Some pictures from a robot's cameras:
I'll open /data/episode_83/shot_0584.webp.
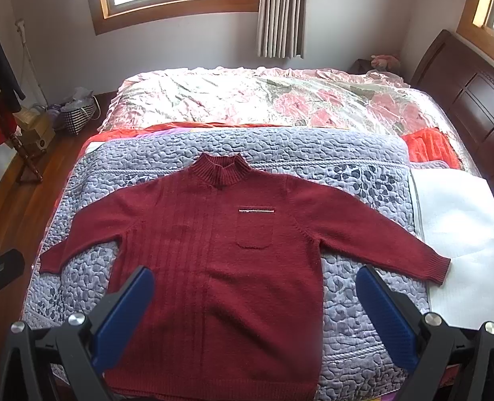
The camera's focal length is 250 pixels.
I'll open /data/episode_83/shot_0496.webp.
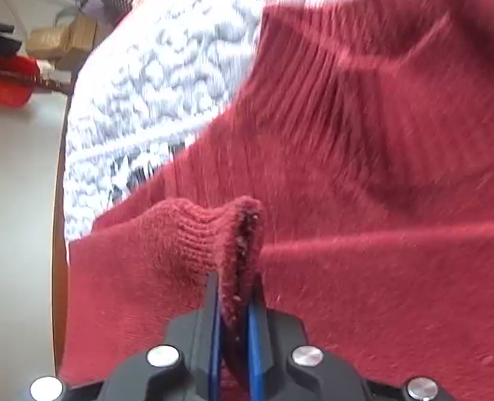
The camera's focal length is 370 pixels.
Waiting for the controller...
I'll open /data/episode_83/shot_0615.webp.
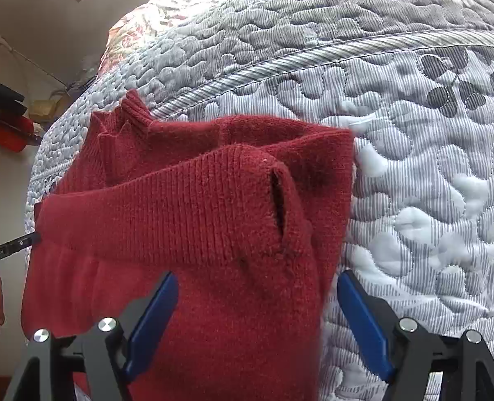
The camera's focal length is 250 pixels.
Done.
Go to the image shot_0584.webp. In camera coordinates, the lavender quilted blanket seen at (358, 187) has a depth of 0.60 m.
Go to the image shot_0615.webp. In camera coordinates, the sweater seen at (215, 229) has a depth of 0.14 m.
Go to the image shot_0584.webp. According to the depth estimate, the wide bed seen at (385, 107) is 1.11 m from the camera.
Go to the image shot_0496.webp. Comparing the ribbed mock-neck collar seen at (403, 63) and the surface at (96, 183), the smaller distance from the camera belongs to the ribbed mock-neck collar seen at (403, 63).
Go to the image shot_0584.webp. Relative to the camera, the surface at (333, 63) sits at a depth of 1.75 m.
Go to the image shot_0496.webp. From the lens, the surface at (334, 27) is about 0.15 m away.
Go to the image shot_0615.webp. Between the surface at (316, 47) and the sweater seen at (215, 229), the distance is 0.14 m.
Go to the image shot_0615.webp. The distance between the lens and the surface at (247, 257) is 0.13 m.
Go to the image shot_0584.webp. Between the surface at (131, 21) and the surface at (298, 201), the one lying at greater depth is the surface at (131, 21).
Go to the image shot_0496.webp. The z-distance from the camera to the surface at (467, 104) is 0.11 m.
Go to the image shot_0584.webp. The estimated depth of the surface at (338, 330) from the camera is 0.44 m.
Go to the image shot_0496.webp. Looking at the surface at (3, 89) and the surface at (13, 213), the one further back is the surface at (13, 213).
